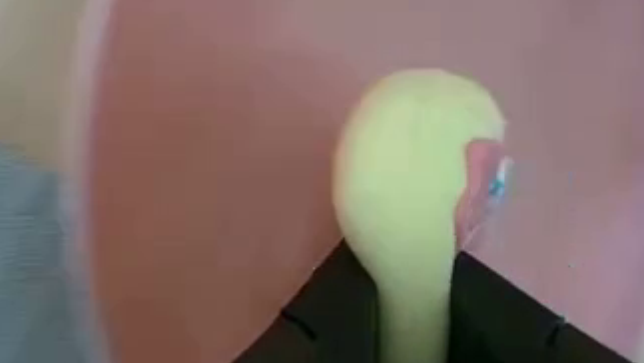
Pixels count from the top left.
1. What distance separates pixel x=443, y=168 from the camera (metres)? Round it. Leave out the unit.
0.09
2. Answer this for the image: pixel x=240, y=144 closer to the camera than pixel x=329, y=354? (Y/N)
N
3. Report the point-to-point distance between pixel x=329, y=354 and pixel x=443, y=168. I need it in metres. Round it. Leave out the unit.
0.04
